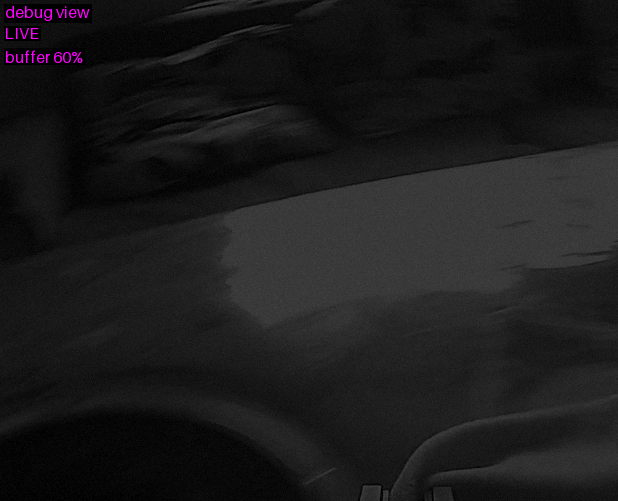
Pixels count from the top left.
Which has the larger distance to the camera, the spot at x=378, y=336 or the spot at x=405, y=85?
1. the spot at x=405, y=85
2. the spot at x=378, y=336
1
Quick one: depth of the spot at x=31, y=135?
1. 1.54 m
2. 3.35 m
1
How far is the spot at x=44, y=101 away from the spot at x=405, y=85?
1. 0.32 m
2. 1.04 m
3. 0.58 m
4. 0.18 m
2
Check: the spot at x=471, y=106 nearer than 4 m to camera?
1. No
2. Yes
2
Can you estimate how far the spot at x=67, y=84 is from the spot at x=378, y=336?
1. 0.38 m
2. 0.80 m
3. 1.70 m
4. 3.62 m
3
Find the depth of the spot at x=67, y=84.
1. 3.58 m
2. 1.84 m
2
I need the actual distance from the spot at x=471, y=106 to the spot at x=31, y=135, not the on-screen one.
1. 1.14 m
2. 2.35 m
1
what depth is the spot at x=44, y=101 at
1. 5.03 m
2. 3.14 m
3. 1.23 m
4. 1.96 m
4
